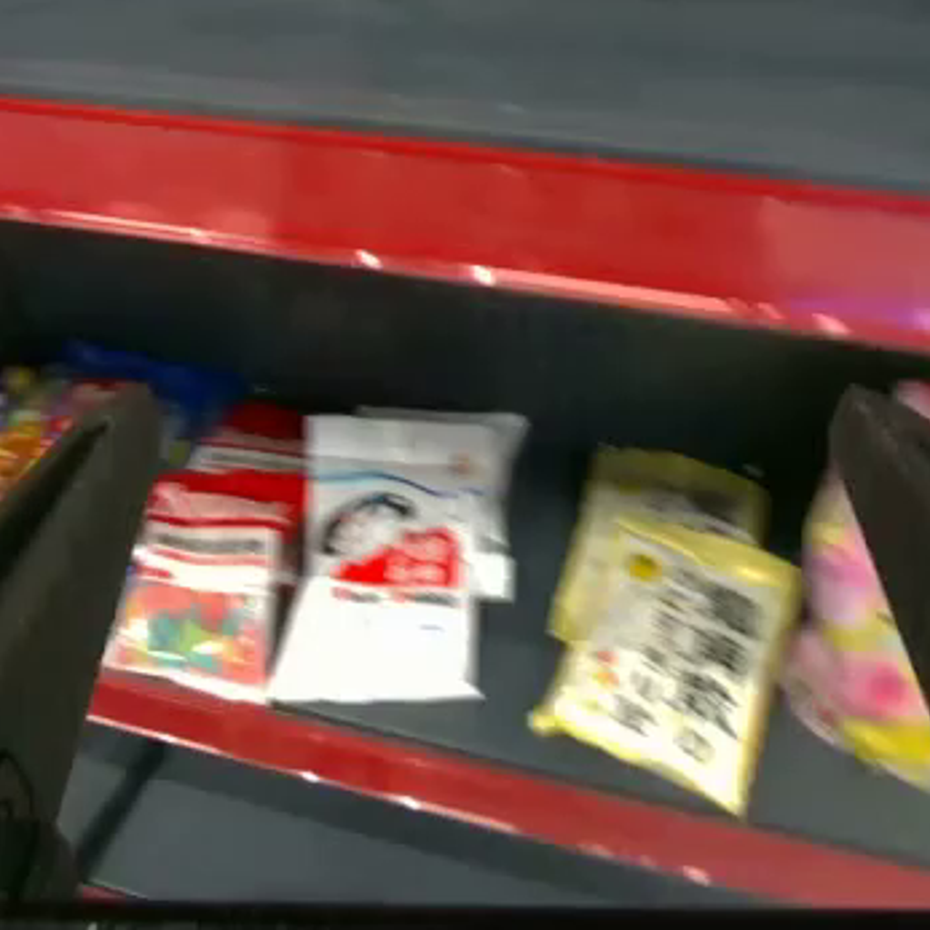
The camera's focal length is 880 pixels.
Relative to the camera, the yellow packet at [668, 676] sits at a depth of 57.5 cm.
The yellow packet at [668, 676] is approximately 12.1 cm in width.
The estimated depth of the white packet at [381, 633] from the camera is 60.1 cm.
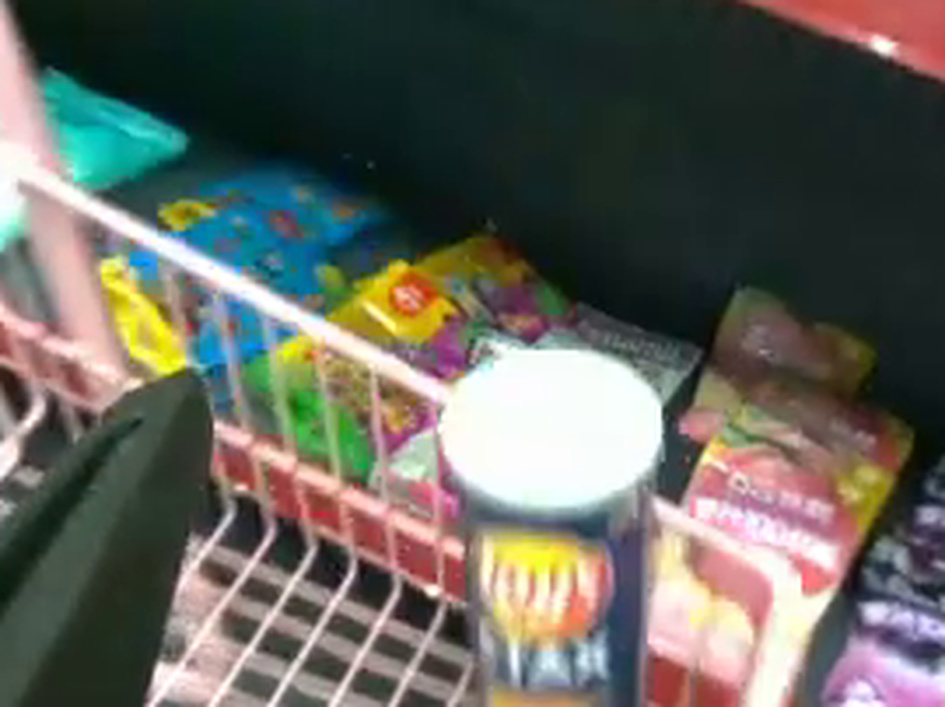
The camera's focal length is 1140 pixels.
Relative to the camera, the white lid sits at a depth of 35.7 cm.
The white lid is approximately 6.9 cm in width.
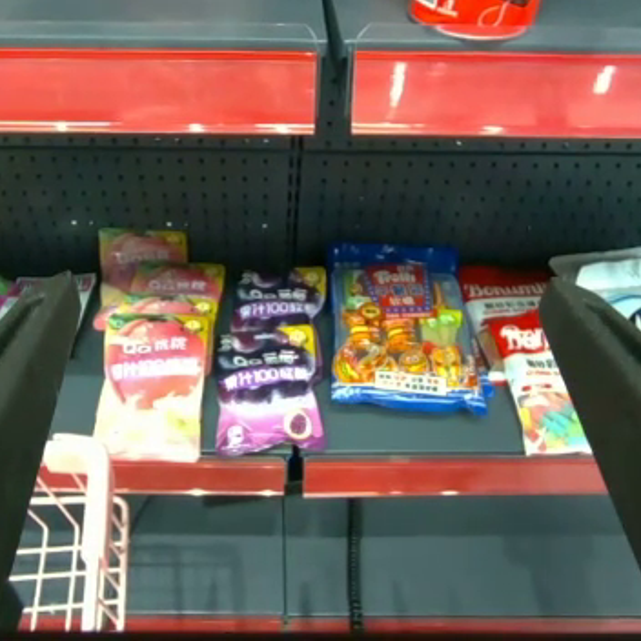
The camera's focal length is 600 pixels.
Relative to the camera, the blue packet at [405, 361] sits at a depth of 63.7 cm.
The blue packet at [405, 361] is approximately 15.2 cm in width.
